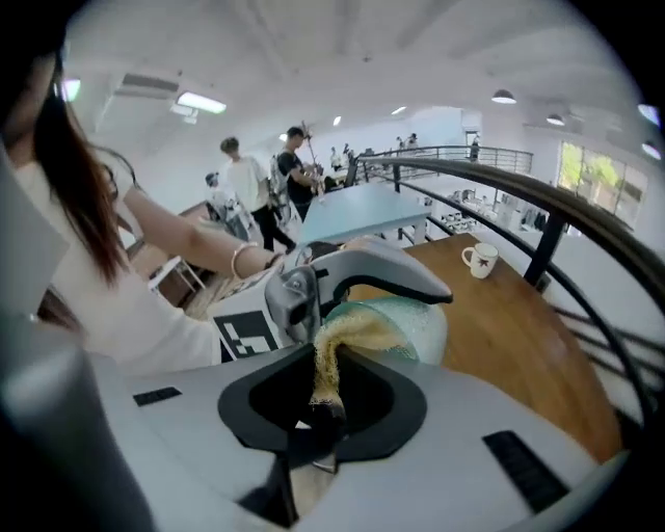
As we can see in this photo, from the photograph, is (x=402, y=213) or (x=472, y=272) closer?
(x=472, y=272)

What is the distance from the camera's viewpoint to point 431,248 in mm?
555

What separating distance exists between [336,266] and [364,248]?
24mm

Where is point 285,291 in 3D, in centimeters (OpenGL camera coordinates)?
(-3.3, -1.9, -11.4)

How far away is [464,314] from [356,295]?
314 millimetres

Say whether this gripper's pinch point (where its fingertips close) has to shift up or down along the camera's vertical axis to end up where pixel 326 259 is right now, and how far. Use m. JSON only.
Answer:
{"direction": "up", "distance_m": 0.058}

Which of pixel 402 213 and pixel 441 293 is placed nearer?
pixel 441 293

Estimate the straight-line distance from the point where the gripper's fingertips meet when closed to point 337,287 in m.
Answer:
0.041

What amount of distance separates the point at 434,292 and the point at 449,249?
58.5cm

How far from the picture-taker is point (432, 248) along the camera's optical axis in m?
0.553

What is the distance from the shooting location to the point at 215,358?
20.1 cm

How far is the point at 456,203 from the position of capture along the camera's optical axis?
67.0cm

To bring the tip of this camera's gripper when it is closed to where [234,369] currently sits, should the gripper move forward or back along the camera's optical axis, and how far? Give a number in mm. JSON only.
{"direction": "back", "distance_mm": 45}

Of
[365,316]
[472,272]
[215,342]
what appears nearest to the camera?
[365,316]

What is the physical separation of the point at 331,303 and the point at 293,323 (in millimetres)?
34

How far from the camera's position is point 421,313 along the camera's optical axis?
95 millimetres

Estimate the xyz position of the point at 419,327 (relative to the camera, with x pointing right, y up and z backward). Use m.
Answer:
(0.055, -0.038, -0.085)

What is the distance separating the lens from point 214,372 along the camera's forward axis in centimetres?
5.6

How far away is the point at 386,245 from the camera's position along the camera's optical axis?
112 mm

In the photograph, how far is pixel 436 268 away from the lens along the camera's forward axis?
0.476 meters

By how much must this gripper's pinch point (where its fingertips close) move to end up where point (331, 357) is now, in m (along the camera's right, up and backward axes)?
(0.009, -0.008, 0.010)

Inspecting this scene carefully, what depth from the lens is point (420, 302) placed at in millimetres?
102

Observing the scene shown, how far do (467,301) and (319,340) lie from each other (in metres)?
0.464

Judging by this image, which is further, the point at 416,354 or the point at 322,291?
the point at 322,291

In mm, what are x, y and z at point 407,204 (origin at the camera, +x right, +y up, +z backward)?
(511, 410, -924)

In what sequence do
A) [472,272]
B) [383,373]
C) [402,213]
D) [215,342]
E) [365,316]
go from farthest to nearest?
[402,213] → [472,272] → [215,342] → [365,316] → [383,373]

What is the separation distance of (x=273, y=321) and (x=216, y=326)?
58 mm
